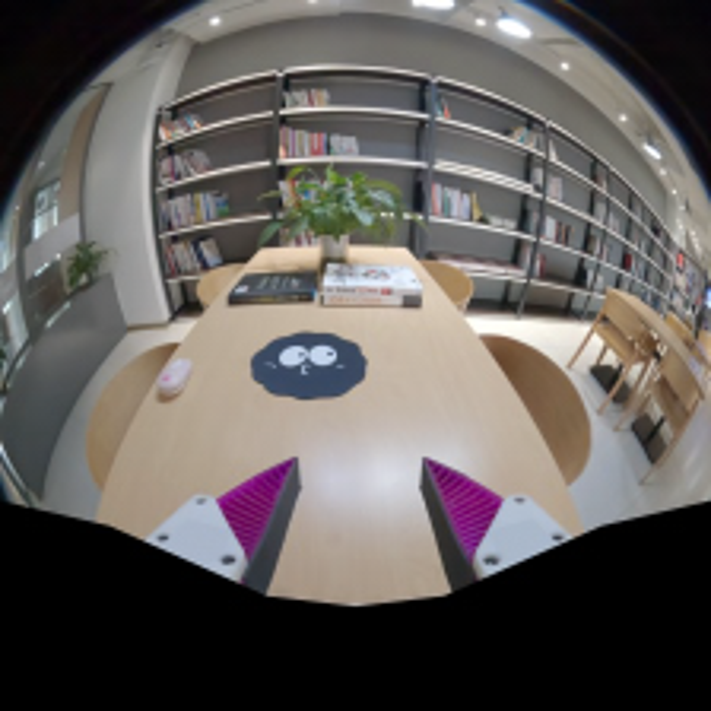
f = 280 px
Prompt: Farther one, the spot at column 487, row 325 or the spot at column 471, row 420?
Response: the spot at column 487, row 325

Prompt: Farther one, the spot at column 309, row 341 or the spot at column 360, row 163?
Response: the spot at column 360, row 163

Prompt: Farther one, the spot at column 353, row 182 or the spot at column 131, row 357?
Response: the spot at column 131, row 357

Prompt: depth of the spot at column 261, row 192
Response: 1.93 m

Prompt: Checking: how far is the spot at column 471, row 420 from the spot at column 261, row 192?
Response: 2.31 m

